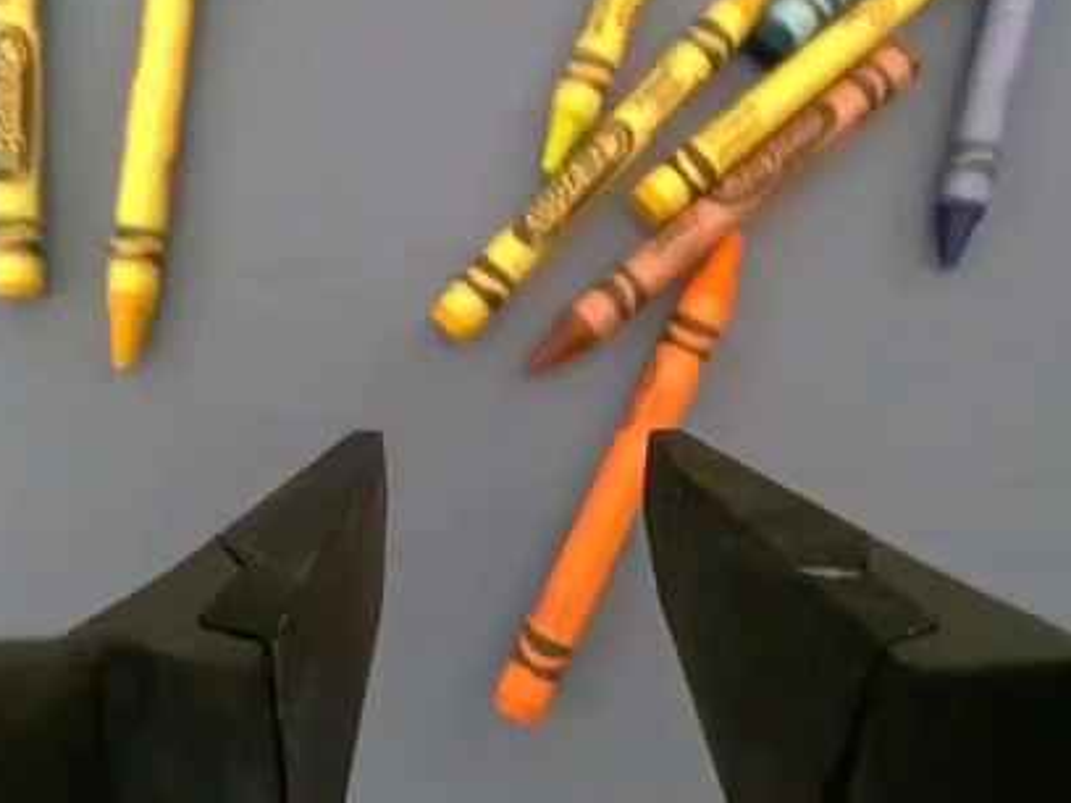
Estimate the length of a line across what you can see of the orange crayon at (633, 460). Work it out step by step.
Actual size ≈ 9.3 cm
Edge pixels: (514, 717), (739, 232)
Size in pixels = √((739 − 514)² + (717 − 232)²) = 535 px
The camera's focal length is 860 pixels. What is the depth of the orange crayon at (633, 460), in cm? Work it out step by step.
Depth = focal length × actual size ÷ size in pixels = 860 × 9.3 ÷ 535 = 14.9 cm
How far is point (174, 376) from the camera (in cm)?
15.3
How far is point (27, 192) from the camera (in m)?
0.150
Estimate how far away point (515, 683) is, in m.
0.143
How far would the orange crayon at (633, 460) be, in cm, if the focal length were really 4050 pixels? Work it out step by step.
Depth = focal length × actual size ÷ size in pixels = 4050 × 9.3 ÷ 535 = 70.4 cm
